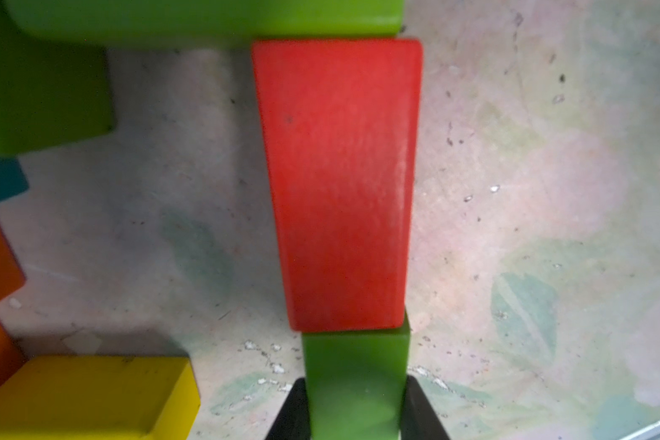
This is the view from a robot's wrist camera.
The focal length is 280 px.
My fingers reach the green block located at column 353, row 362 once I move 0.0 inches left, 0.9 inches up and 0.5 inches back.
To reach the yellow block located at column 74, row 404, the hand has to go left.
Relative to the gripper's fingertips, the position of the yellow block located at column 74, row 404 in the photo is lower.
